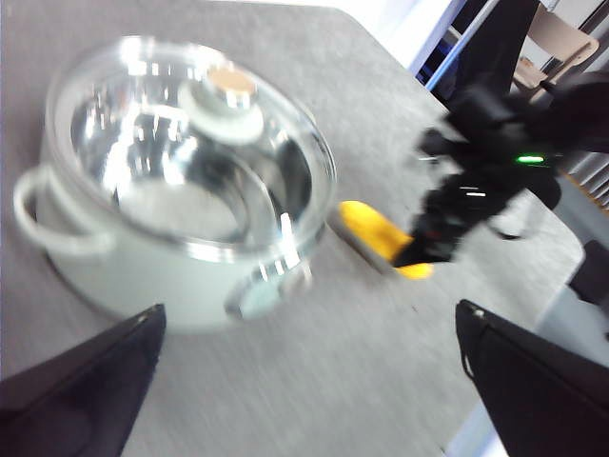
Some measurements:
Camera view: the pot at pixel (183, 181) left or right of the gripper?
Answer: Left.
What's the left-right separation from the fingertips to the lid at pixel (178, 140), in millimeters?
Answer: Left: 141mm.
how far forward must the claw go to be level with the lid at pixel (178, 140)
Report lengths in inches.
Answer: Roughly 13.7in.
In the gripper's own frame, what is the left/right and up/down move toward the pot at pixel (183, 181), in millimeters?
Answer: Left: 146mm, then down: 50mm.
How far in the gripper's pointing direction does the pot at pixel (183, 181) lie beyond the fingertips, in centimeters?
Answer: Roughly 36.5cm.
